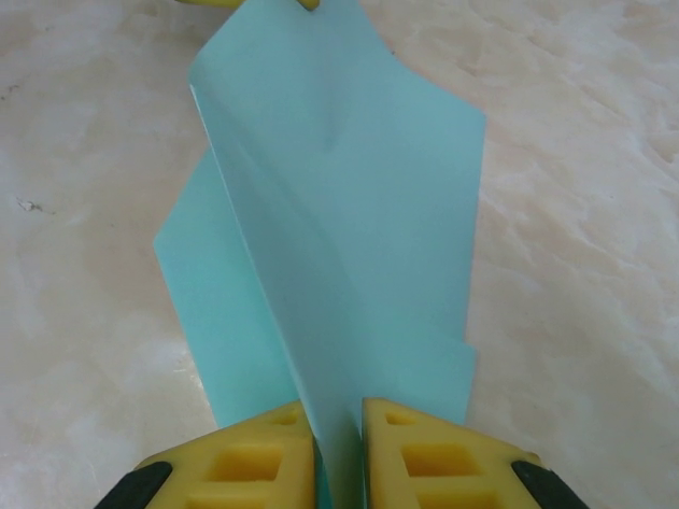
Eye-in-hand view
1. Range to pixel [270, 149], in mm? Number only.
154
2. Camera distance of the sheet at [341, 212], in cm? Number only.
14.2
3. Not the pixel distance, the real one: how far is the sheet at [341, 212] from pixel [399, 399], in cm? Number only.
6.2
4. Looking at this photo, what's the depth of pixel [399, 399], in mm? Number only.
114
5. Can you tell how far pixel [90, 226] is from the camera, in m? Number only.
0.133
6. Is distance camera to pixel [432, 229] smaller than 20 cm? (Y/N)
Y
